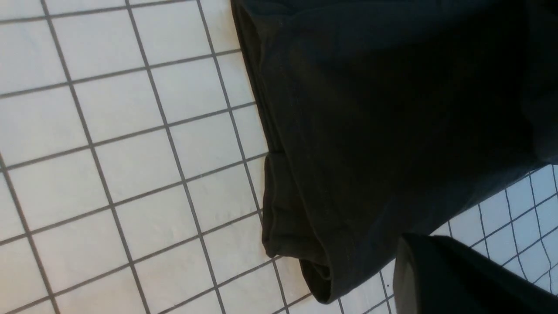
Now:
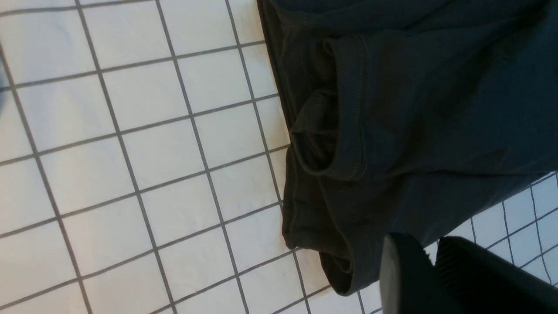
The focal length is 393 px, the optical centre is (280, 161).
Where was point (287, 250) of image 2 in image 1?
[267, 259]
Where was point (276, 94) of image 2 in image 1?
[253, 102]
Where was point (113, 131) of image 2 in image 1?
[85, 143]
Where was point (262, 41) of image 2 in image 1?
[238, 49]
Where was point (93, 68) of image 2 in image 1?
[64, 79]
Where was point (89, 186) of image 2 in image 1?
[60, 200]
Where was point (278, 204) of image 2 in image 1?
[257, 213]
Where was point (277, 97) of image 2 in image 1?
[253, 105]
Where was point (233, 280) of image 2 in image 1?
[213, 292]
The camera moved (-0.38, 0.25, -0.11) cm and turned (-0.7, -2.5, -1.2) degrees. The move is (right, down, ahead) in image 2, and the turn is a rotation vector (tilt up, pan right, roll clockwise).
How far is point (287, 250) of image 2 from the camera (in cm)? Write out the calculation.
Match in image 1: (267, 259)
Lens distortion: small
Without the rotation = (267, 259) rotated by (0.7, 2.5, 1.2) degrees = (282, 254)
Disparity in x = 282 − 287 = -5 px, too small to triangulate
Depth ≈ 29.9 cm
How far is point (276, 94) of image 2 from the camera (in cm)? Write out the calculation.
Match in image 1: (253, 102)
Lens distortion: small
Without the rotation = (253, 102) rotated by (0.7, 2.5, 1.2) degrees = (271, 97)
Disparity in x = 271 − 276 = -5 px, too small to triangulate
Depth ≈ 29.2 cm
